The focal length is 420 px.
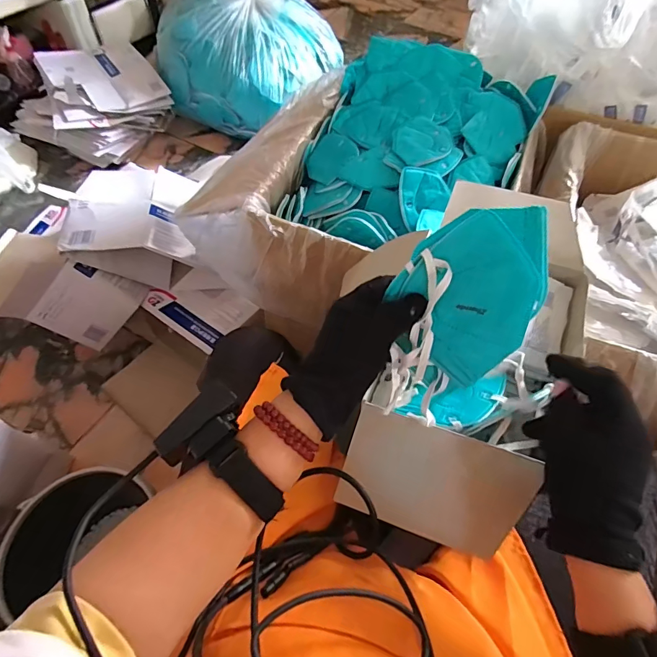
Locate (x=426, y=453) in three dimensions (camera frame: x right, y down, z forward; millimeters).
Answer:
(97, 123, 424)

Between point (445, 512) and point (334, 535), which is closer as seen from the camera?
point (445, 512)

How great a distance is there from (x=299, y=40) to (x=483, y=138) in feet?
3.68

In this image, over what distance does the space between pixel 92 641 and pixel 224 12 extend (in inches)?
72.33

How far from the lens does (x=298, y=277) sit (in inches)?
27.57

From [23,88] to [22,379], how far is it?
1.35 metres

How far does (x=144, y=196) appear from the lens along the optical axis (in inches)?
40.21

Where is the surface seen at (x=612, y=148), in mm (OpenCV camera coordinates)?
(570, -362, 845)

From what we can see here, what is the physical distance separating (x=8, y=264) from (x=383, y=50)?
3.508 ft

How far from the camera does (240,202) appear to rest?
72.1cm

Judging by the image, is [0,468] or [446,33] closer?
[0,468]

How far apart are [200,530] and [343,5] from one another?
2.79 metres

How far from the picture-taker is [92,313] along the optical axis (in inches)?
39.91

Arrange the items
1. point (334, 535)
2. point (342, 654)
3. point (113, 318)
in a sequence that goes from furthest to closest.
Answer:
point (113, 318), point (334, 535), point (342, 654)

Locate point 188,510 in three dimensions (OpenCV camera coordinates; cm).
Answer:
(-9.7, 12.6, 29.8)

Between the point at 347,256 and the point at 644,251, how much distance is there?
50.0 centimetres

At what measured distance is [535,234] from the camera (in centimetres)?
34.6

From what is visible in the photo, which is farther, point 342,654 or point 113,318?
point 113,318

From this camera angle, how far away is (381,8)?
89.66 inches

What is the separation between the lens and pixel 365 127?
82.8 centimetres

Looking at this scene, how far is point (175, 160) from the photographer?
1.61 m

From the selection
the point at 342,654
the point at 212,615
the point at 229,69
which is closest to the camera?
the point at 342,654

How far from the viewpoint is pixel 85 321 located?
1.02 meters
